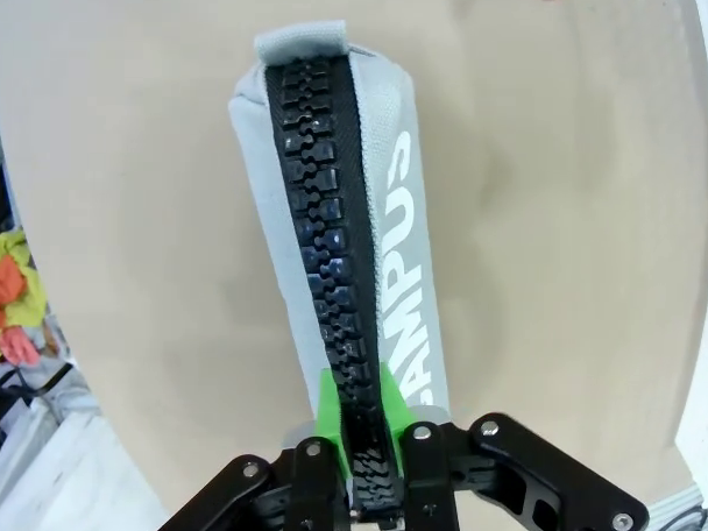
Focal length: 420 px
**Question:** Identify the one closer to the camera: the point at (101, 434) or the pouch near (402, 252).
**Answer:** Of the point at (101, 434) and the pouch near (402, 252), nearest the camera position is the pouch near (402, 252).

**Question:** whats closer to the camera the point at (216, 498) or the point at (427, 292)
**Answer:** Between the point at (216, 498) and the point at (427, 292), the one closer to the camera is the point at (216, 498).

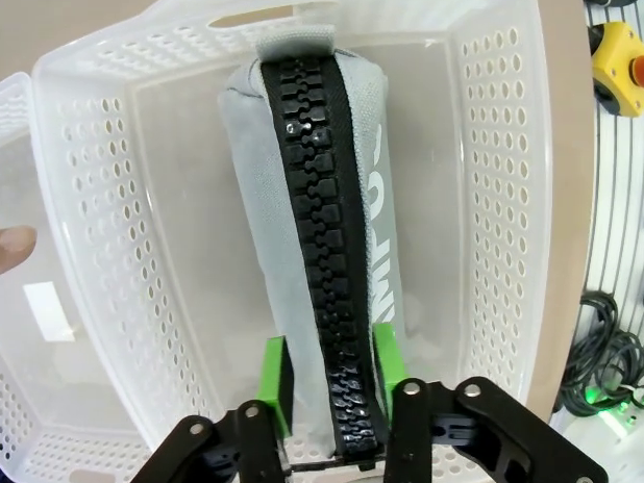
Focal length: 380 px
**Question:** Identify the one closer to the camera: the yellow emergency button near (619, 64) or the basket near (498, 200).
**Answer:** Of the yellow emergency button near (619, 64) and the basket near (498, 200), nearest the camera position is the basket.

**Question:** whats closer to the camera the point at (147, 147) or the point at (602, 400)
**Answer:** Between the point at (147, 147) and the point at (602, 400), the one closer to the camera is the point at (147, 147).

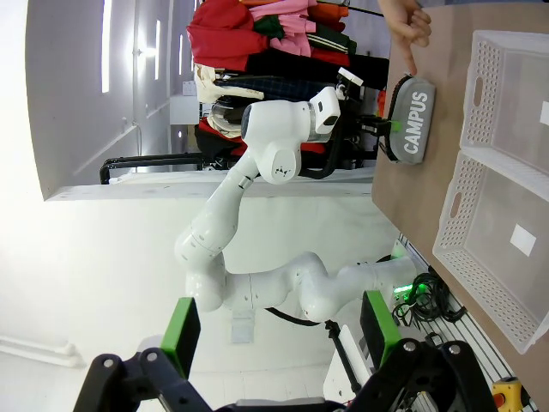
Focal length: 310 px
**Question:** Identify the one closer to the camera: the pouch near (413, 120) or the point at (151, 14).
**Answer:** Of the pouch near (413, 120) and the point at (151, 14), nearest the camera position is the pouch near (413, 120).

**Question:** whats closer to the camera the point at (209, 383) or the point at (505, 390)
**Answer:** Between the point at (209, 383) and the point at (505, 390), the one closer to the camera is the point at (505, 390).

